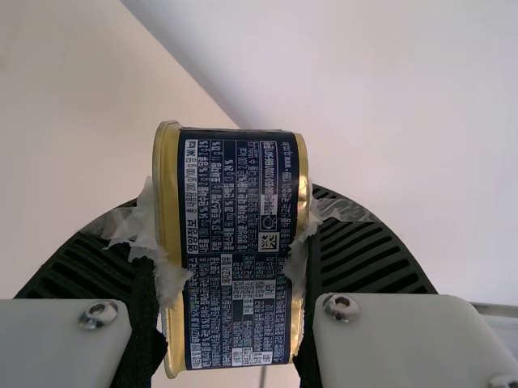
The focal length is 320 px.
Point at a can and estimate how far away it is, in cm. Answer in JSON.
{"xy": [231, 186], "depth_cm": 9.8}
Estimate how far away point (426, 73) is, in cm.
49.7
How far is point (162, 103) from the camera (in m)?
0.463
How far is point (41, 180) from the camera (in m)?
0.325
